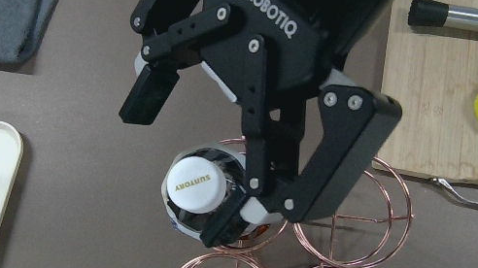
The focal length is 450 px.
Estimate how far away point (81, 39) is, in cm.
54.3
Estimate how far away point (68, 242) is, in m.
0.470
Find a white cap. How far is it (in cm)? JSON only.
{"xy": [195, 181], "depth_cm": 25.4}
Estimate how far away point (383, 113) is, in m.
0.166
